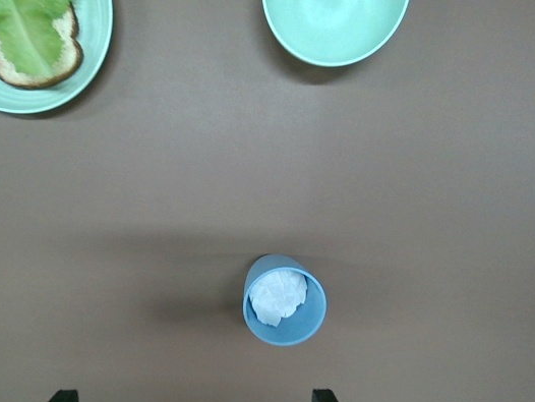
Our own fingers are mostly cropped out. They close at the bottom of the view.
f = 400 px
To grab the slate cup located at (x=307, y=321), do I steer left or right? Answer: Right, that's it.
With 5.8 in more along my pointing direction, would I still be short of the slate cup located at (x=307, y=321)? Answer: Yes.
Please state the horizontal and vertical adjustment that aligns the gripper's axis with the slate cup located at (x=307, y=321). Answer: It's 3.8 in right and 1.2 in down.
